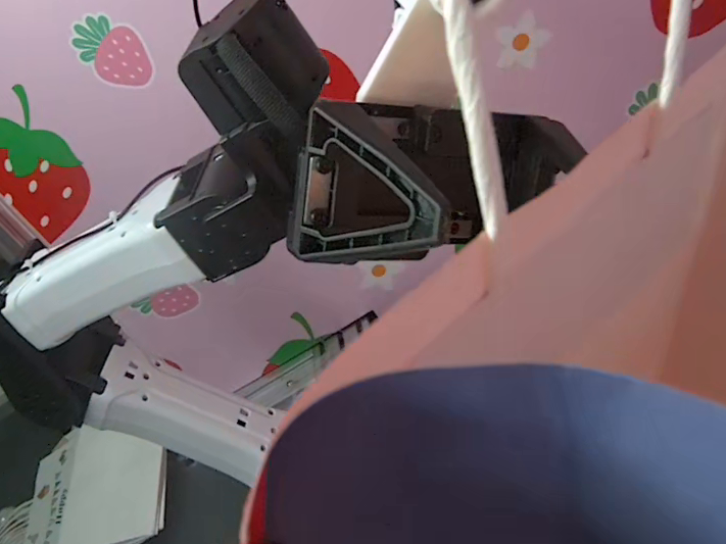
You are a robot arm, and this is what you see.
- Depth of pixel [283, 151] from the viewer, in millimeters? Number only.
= 374
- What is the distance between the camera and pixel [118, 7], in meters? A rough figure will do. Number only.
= 0.69
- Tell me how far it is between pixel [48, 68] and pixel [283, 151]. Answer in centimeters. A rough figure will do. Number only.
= 47
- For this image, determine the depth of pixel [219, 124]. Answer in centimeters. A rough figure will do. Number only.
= 38
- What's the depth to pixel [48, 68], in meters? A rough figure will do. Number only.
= 0.70
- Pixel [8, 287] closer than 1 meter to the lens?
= yes
